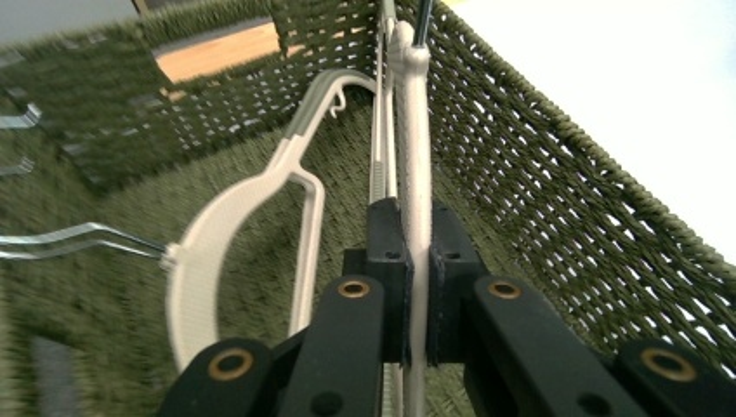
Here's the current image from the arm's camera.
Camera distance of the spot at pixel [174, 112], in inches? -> ~10.6in.
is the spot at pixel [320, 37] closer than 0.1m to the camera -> No.
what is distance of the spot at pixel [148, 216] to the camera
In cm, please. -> ~27.6cm.
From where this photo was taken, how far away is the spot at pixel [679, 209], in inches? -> ~12.4in.
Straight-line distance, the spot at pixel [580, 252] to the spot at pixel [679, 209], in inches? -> ~6.6in.
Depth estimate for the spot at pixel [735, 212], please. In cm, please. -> ~31.6cm.
